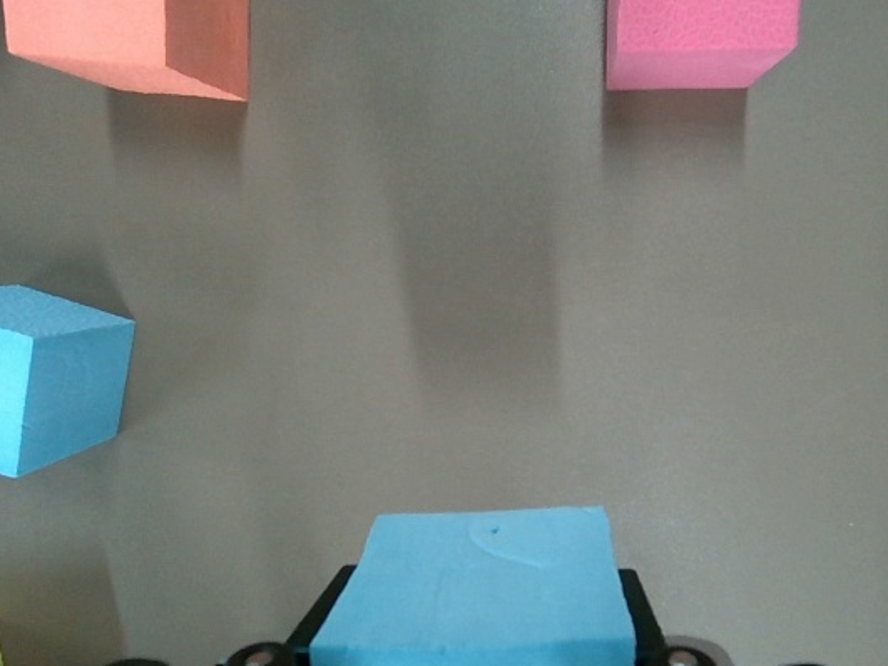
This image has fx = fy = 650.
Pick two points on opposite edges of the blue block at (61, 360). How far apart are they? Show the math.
True size ≈ 7.4 cm
Edge pixels: (61, 298), (61, 457)
Size in the image = 457 − 298 = 159 px
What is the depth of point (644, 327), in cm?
29.2
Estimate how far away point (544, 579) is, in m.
0.136
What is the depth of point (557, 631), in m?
0.119
